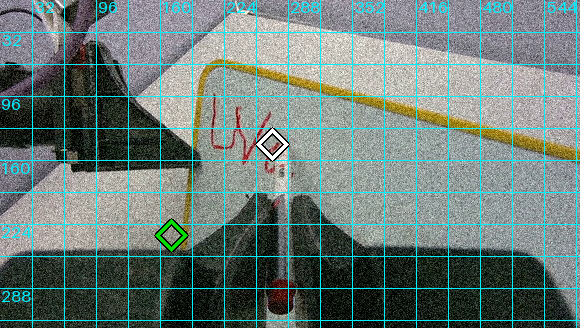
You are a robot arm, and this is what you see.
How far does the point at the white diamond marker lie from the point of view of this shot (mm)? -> 231 millimeters
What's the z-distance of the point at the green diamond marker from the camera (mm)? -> 412 millimeters
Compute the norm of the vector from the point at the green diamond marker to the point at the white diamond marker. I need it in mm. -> 262 millimeters
